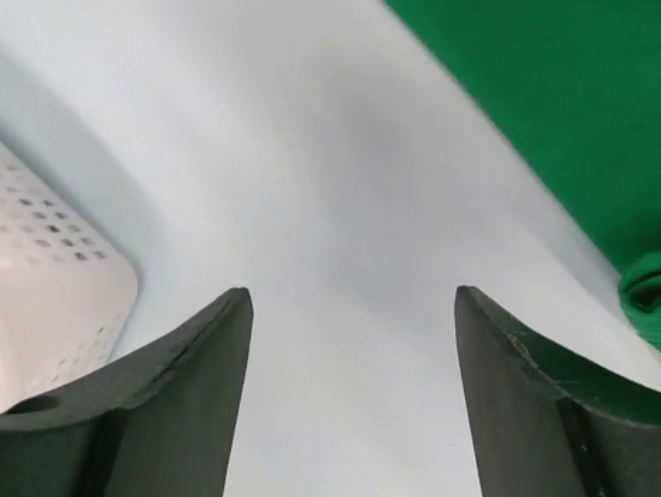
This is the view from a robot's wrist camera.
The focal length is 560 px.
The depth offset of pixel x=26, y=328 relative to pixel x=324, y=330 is -4.0 cm.
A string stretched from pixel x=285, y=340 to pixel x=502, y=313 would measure 15.7 cm.
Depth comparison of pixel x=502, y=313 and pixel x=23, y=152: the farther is pixel x=23, y=152.
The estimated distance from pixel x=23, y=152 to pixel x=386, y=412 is 24.4 cm.
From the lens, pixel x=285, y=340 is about 26.2 cm away.
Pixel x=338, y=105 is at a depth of 21.9 cm.
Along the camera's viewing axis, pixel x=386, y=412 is 24.6 cm out.
